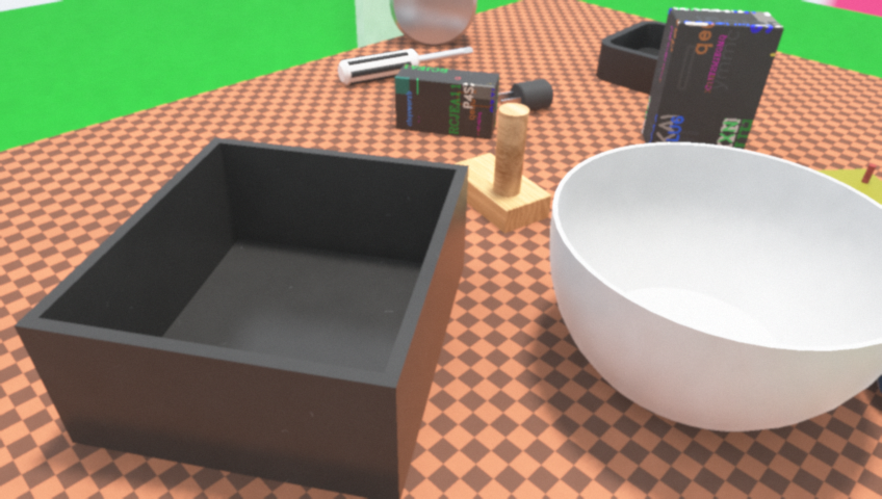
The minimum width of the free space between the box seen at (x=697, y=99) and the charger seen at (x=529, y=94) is 7.4 centimetres.
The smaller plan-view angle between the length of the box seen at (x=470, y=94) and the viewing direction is 79°.
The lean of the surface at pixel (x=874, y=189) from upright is 90°.
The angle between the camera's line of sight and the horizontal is 36°.
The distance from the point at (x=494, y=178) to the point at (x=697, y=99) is 16.8 centimetres.
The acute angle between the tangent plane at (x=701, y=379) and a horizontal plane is 83°.
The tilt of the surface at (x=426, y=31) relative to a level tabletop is 90°.
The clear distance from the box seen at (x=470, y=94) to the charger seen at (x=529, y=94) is 1.6 centimetres.
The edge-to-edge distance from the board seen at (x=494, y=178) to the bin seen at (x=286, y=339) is 4.2 centimetres.
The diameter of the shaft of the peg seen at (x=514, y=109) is 1.7 centimetres.
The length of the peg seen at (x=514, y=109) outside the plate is 5.3 centimetres.
